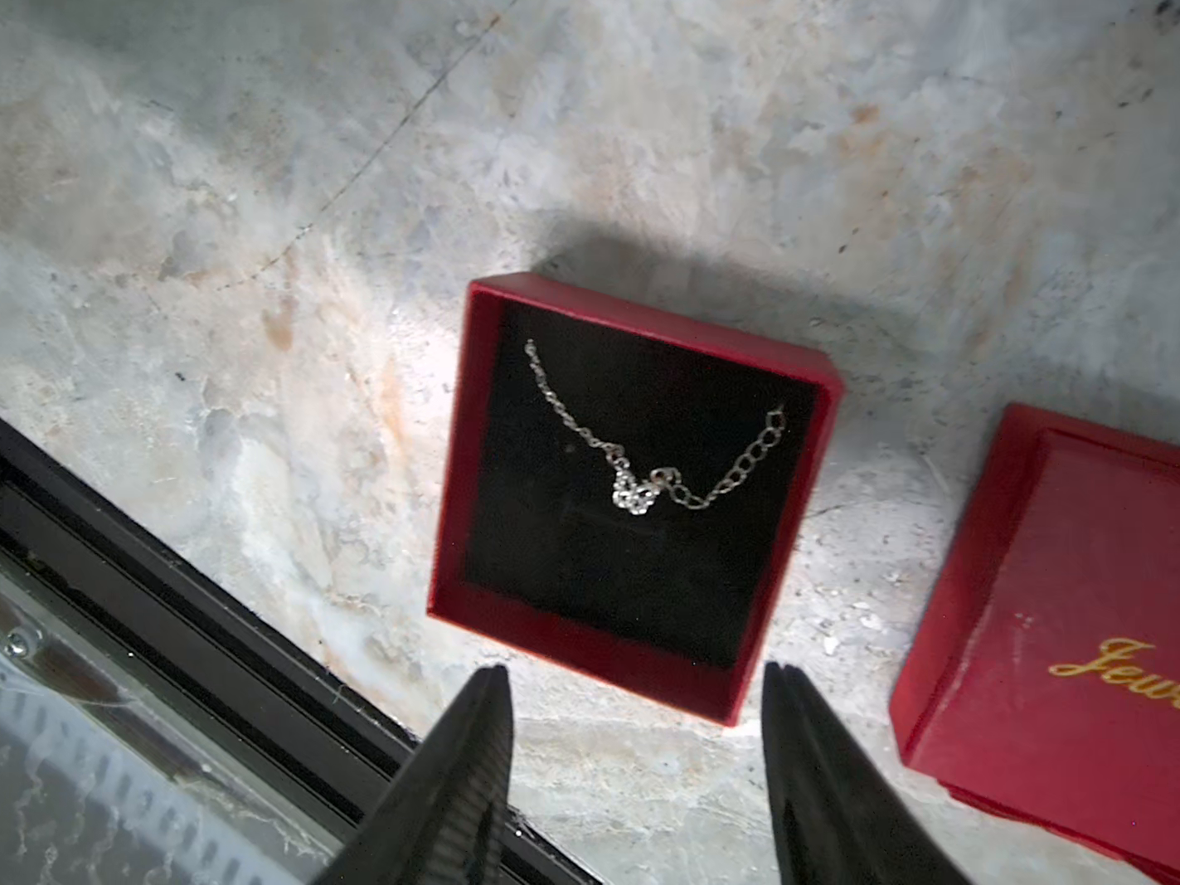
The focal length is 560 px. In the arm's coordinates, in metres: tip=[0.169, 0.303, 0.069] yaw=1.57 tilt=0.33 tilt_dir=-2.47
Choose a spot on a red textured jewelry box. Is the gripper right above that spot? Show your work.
Red textured jewelry box: at (1150, 692)
Going straight down, the gripper lands at: (676, 532)
Error right in the image ≈ 0.104 m
Error up in the image ≈ -0.016 m
Image right, in the arm's axes = (cos(yaw), sin(yaw)) = (cos(1.57), sin(1.57)) = (0.001, 1.000)
Image up, in the arm's axes = (-sin(yaw), cos(yaw)) = (-1.000, 0.001)
Move = error right · image right + error up · image up = 0.104 · (0.001, 1.000) + (-0.016) · (-1.000, 0.001) = (0.016, 0.104) m
New position = tip + move = (0.169, 0.303) + (0.016, 0.104) = (0.185, 0.407) m
Length of the move = √(0.016² + 0.104²) = 0.105 m
Lined up (within 0.02 m)? 0.105 ≥ 0.02, so no
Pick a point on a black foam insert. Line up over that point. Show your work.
Black foam insert: at (657, 576)
Going straight down, the gripper lands at: (676, 532)
Error right in the image ≈ -0.005 m
Error up in the image ≈ -0.013 m
Image right, in the arm's axes = (cos(yaw), sin(yaw)) = (cos(1.57), sin(1.57)) = (0.001, 1.000)
Image up, in the arm's axes = (-sin(yaw), cos(yaw)) = (-1.000, 0.001)
Move = error right · image right + error up · image up = -0.005 · (0.001, 1.000) + (-0.013) · (-1.000, 0.001) = (0.013, -0.005) m
New position = tip + move = (0.169, 0.303) + (0.013, -0.005) = (0.182, 0.298) m
Length of the move = √(0.013² + (-0.005)²) = 0.014 m
Already lined up (within 0.02 m)? 0.014 < 0.02, so yes
